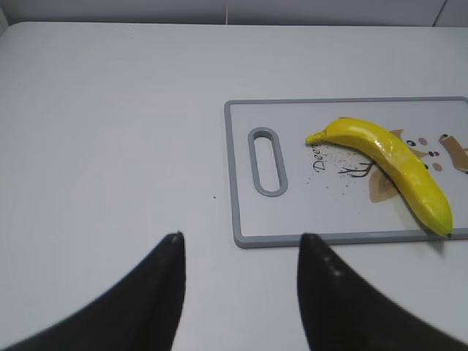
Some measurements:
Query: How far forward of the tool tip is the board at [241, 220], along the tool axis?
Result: About 0.250 m along the axis.
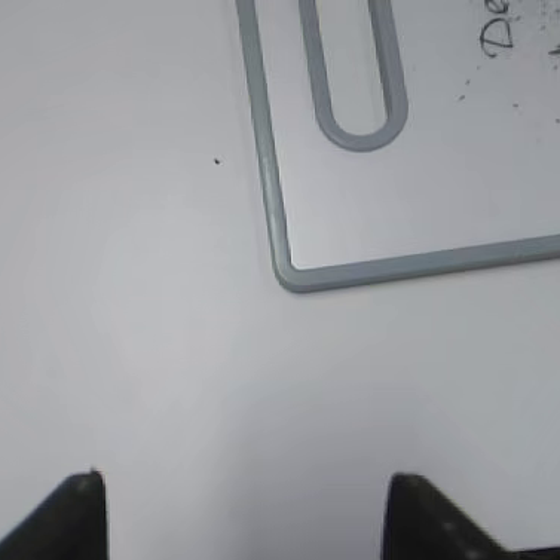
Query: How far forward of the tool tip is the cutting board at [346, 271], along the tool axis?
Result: About 0.204 m along the axis.
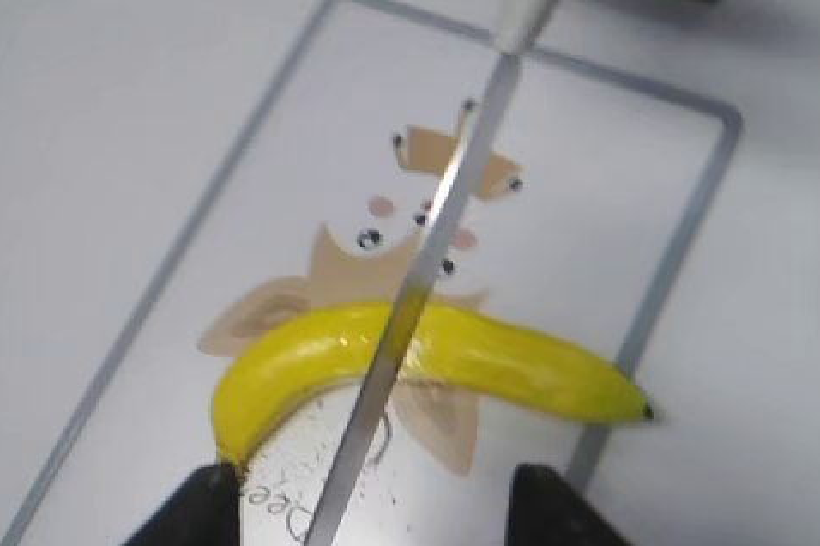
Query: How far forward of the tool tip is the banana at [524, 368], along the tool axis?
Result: About 0.222 m along the axis.
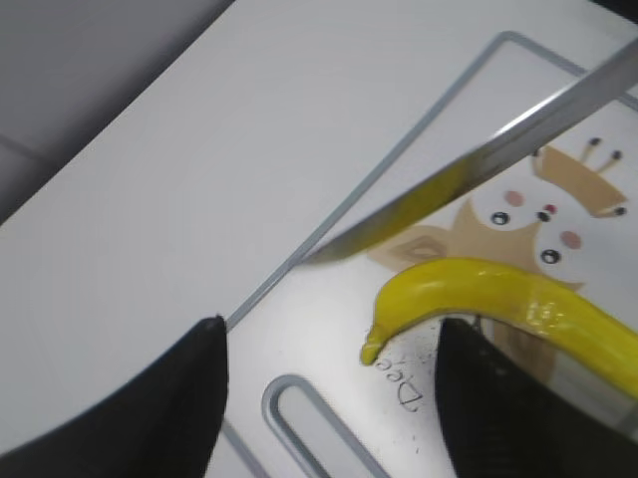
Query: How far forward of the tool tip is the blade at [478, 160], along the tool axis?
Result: About 0.245 m along the axis.
